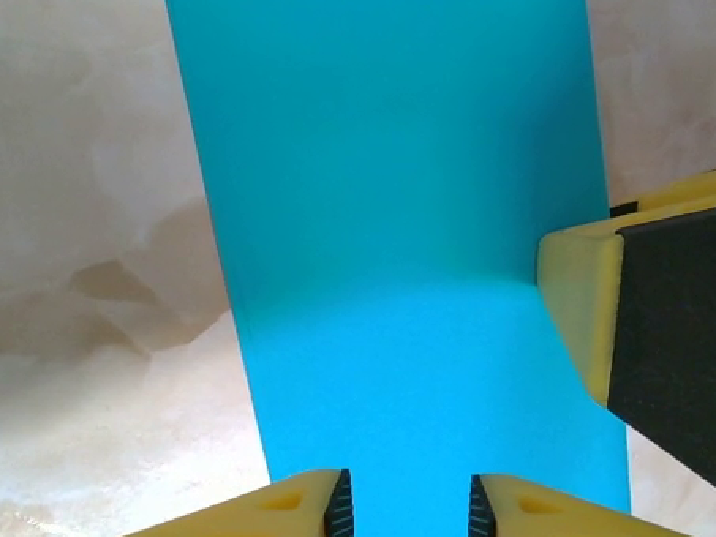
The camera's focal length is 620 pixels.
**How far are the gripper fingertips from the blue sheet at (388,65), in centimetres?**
9.2 centimetres

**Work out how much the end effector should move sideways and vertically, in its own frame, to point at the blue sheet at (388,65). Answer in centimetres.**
left by 0.6 centimetres, then up by 5.3 centimetres

